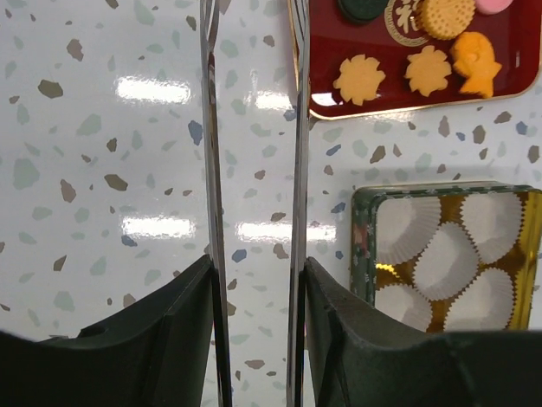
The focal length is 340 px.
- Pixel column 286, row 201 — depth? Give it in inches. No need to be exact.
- I'd estimate 13 in.
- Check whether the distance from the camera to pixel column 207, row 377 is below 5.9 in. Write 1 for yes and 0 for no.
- 0
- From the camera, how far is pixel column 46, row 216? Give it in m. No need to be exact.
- Looks like 0.30 m.
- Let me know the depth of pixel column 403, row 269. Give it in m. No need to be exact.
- Depth: 0.33 m.
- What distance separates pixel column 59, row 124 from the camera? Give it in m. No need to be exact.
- About 0.29 m from the camera.
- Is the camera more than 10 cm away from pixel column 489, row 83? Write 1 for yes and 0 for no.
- 1
